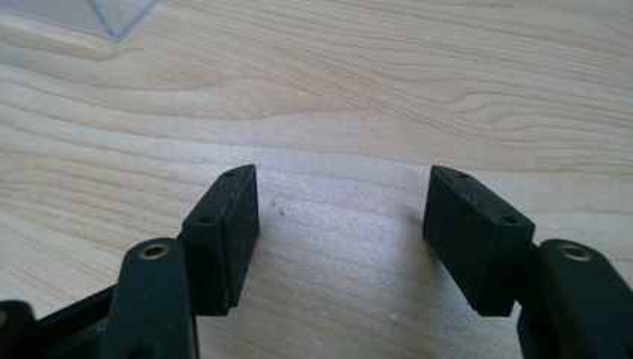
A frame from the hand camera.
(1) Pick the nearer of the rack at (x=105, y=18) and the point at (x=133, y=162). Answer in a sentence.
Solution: Out of the rack at (x=105, y=18) and the point at (x=133, y=162), closest to the camera is the point at (x=133, y=162).
